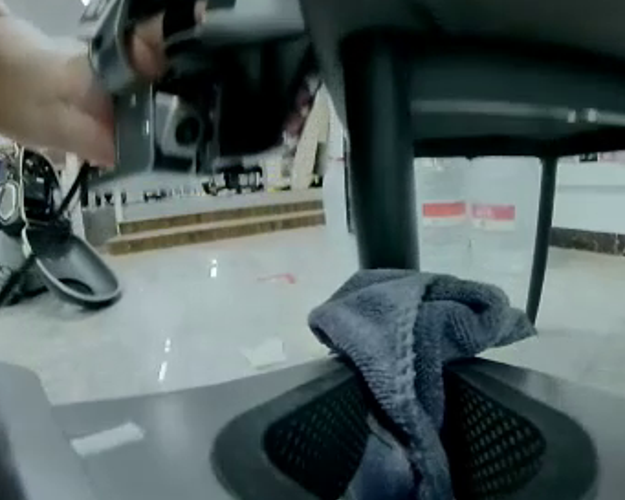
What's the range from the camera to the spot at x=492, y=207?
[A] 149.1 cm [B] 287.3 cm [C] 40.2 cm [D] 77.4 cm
[D] 77.4 cm
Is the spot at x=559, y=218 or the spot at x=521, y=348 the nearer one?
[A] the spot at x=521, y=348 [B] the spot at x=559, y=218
[A] the spot at x=521, y=348
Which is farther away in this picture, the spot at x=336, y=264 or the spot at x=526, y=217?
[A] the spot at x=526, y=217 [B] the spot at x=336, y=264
[B] the spot at x=336, y=264
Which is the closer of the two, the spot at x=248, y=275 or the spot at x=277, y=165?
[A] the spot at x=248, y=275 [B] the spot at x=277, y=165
[A] the spot at x=248, y=275
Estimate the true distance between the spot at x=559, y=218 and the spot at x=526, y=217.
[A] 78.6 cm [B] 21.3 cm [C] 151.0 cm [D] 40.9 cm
[D] 40.9 cm
